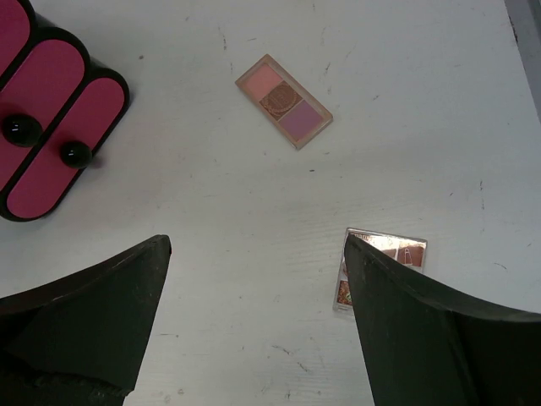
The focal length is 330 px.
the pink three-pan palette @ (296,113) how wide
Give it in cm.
4.5 centimeters.

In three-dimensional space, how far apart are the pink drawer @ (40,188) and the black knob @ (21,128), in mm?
83 millimeters.

